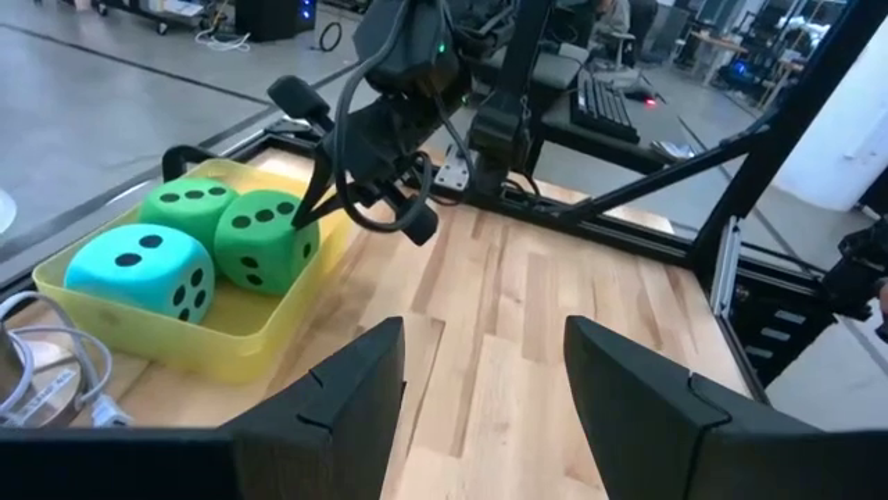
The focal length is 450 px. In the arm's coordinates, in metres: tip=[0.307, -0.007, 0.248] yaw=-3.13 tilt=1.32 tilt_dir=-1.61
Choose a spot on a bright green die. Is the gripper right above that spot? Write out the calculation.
Bright green die: pixel (267, 252)
Where the gripper would land: below the image
Offset right in the image ≈ -0.145 m
Offset up in the image ≈ 0.272 m
Image right, in the arm's axes = (cos(yaw), sin(yaw)) = (cos(-3.13), sin(-3.13)) = (-1.000, -0.012)
Image up, in the arm's axes = (-sin(yaw), cos(yaw)) = (0.012, -1.000)
Move = offset right × image right + offset up × image up = -0.145 × (-1.000, -0.012) + 0.272 × (0.012, -1.000) = (0.148, -0.270) m
Goal = tip + move = (0.307, -0.007) + (0.148, -0.270) = (0.455, -0.277) m
Distance to move = √(0.148² + (-0.270)²) = 0.308 m
Lined up (within 0.02 m)? 0.308 ≥ 0.02, so no
